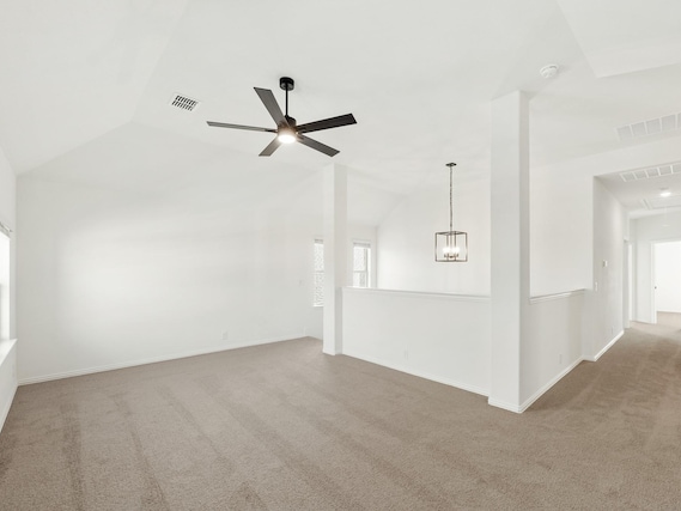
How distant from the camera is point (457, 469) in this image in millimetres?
2339

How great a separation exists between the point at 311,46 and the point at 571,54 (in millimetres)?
2034

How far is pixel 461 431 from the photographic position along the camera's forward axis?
287 centimetres

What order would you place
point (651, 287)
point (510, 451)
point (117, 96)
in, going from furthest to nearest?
point (651, 287) → point (117, 96) → point (510, 451)

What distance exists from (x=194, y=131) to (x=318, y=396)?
3372 millimetres

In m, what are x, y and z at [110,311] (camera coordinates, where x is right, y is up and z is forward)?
(-3.16, -0.78, 4.89)

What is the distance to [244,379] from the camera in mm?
4323

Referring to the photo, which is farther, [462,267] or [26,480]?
[462,267]

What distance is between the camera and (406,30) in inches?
95.6

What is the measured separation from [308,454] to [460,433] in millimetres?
1260

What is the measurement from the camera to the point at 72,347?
15.2ft

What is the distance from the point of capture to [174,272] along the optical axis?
543 centimetres

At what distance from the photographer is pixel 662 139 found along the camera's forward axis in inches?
163

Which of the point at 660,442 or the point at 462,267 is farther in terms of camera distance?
the point at 462,267

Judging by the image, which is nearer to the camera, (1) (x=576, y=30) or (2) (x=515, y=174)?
(1) (x=576, y=30)

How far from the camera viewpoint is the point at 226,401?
3.65 meters

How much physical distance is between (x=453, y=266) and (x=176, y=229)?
197 inches

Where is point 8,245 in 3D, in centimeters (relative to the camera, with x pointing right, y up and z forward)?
(-354, 10, 384)

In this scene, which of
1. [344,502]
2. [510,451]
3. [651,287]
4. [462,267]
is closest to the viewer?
[344,502]

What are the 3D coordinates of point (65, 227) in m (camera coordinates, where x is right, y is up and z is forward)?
(-3.55, 0.36, 4.61)

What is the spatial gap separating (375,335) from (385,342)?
22cm

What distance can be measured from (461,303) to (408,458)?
191cm

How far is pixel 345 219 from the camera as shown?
5564 millimetres
